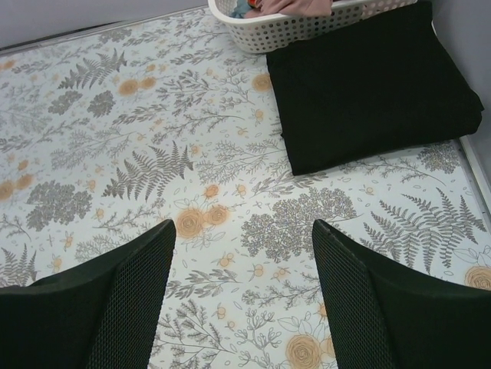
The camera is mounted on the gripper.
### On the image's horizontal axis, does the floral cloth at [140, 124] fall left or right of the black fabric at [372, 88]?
left

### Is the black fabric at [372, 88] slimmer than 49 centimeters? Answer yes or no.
yes

